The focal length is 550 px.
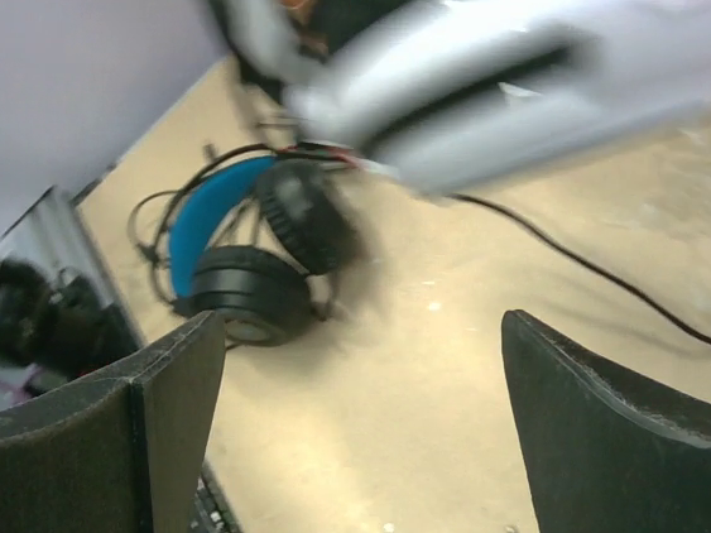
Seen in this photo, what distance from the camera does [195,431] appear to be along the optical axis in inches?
4.80

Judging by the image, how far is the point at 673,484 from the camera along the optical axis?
0.07 metres

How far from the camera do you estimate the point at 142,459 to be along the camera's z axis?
0.306 ft

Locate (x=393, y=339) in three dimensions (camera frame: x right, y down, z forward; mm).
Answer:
(31, 58, 444)

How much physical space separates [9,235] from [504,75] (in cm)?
84.2

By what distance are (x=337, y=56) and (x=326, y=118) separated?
13 mm

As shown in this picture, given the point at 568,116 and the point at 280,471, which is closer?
the point at 568,116

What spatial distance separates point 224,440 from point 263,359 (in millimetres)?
76

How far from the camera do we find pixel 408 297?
454 millimetres

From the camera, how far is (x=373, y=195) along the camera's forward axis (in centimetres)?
51.6

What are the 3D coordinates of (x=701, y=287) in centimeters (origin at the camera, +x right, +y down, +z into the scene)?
(23.1, 1.4, 35.7)

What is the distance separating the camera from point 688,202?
1.259 feet

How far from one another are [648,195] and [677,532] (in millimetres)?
389

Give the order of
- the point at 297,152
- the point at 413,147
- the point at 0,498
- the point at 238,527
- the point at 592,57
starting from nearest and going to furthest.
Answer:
the point at 0,498
the point at 592,57
the point at 413,147
the point at 238,527
the point at 297,152

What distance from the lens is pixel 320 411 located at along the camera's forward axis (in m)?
0.45

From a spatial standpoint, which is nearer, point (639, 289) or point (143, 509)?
point (143, 509)

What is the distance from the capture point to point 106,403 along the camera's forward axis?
8.5cm

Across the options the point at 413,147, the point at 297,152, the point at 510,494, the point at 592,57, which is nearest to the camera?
the point at 592,57

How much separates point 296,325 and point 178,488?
1.092ft

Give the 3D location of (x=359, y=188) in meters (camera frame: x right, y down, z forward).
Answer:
(0.004, -0.075, 0.527)

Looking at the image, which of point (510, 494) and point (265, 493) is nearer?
point (510, 494)

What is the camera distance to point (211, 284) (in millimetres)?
419

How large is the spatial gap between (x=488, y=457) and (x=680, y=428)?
1.070ft
